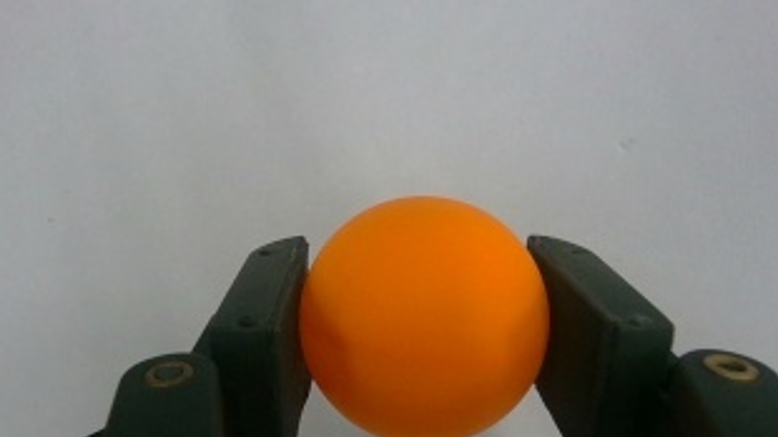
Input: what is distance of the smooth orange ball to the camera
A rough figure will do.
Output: 3 in.
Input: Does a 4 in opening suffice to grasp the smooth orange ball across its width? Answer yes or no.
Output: Yes.
